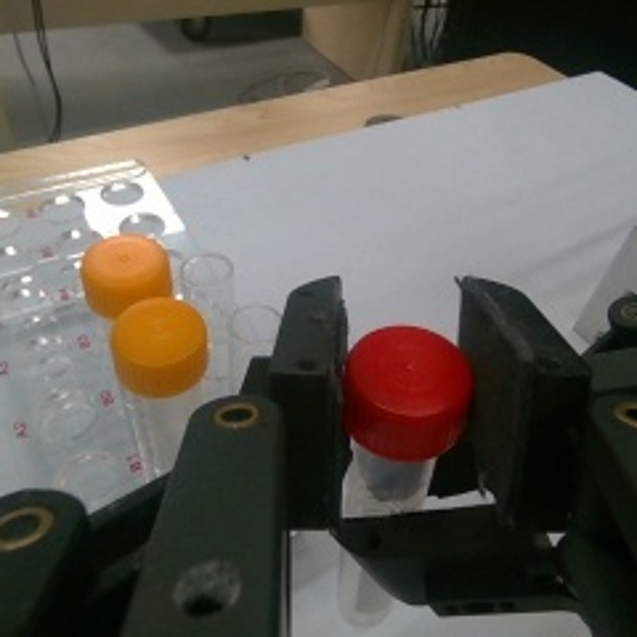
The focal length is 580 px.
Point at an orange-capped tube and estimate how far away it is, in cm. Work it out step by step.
Location: (126, 264)
Endpoints: (86, 289), (165, 255)
Size in the image = √((165 - 86)² + (289 - 255)²) = 86 px
True size ≈ 2.0 cm
Depth = focal length × true size / size in the image = 580 × 2.0 / 86 = 13.5 cm
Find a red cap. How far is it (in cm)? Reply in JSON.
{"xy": [407, 378], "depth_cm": 9.7}
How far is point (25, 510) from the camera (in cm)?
6.0
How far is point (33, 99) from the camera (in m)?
1.707
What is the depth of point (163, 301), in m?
0.131
